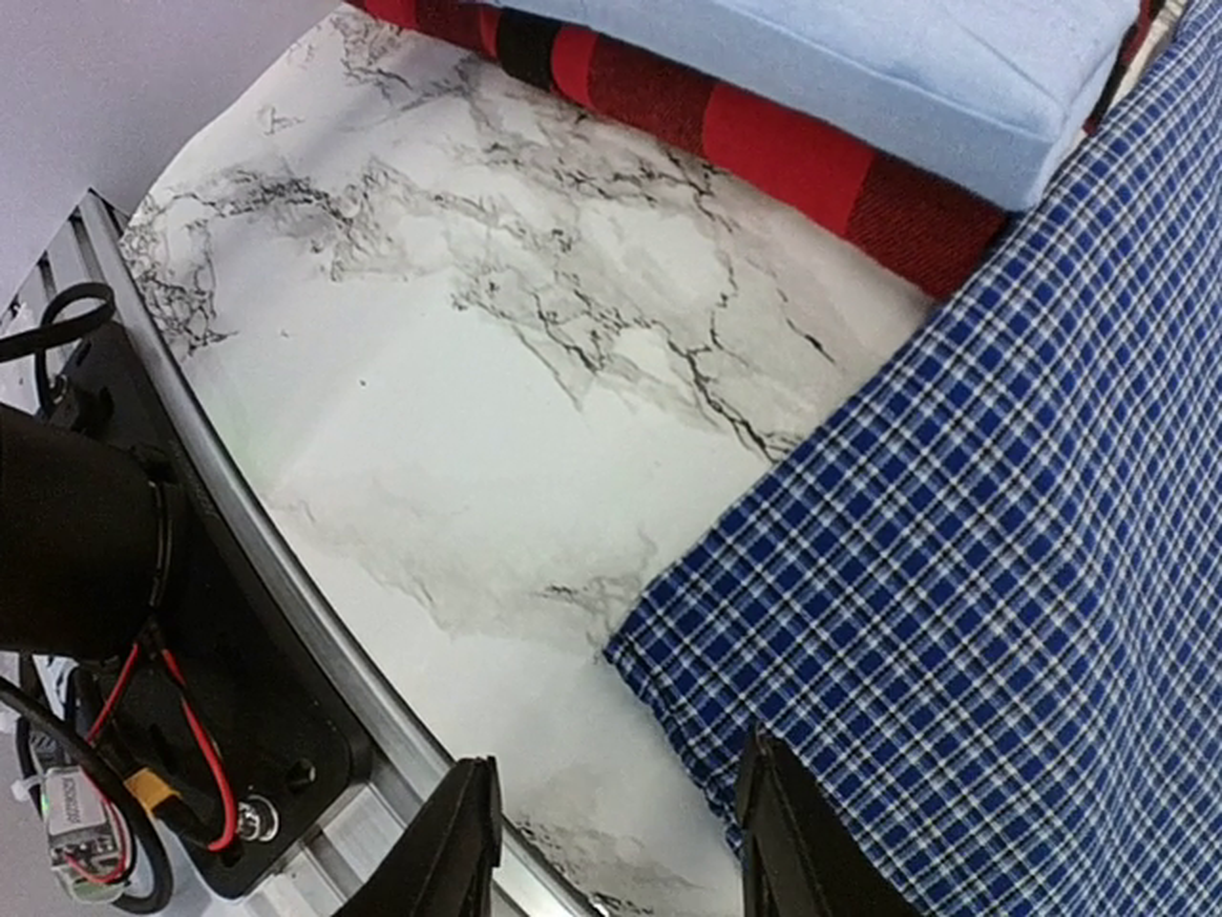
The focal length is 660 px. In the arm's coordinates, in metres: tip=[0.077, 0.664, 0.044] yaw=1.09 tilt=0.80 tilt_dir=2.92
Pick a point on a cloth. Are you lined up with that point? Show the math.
Cloth: pixel (961, 600)
Going straight down, the gripper lands at: (638, 761)
Gap right in the picture ≈ 0.059 m
Gap up in the picture ≈ 0.027 m
Picture right, in the arm's axes = (cos(yaw), sin(yaw)) = (cos(1.09), sin(1.09)) = (0.462, 0.887)
Picture up, in the arm's axes = (-sin(yaw), cos(yaw)) = (-0.887, 0.462)
Move = gap right × picture right + gap up × picture up = 0.059 × (0.462, 0.887) + 0.027 × (-0.887, 0.462) = (0.003, 0.065) m
Target = tip + move = (0.077, 0.664) + (0.003, 0.065) = (0.080, 0.729) m
Distance to move = √(0.003² + 0.065²) = 0.065 m
Lined up (within 0.02 m)? 0.065 ≥ 0.02, so no
